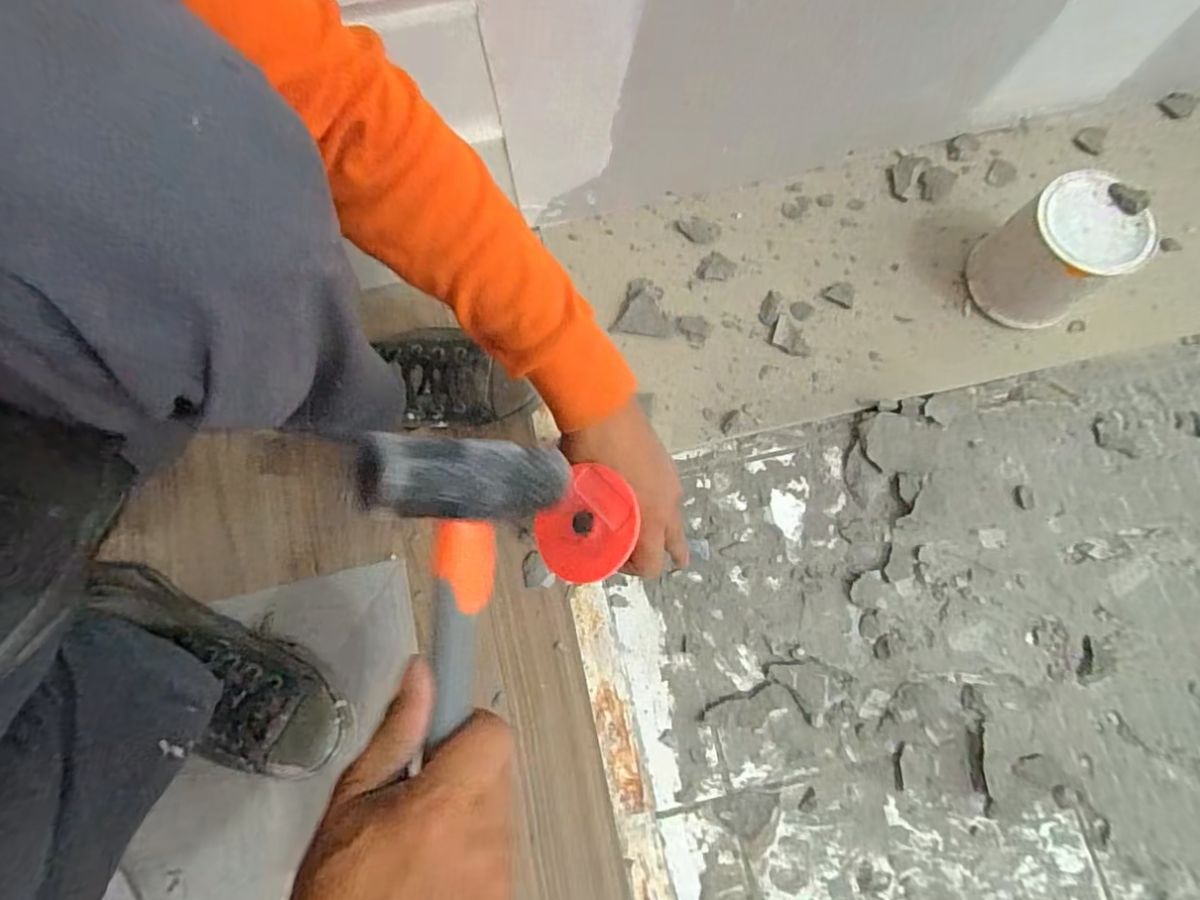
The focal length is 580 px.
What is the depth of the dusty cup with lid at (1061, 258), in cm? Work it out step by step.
Opposite edges: (976, 309), (1146, 198)
Real size ≈ 19.9 cm
Size in the image = √((1146 - 976)² + (309 - 198)²) = 203 px
Depth = focal length · real size / size in the image = 580 · 19.9 / 203 = 56.9 cm
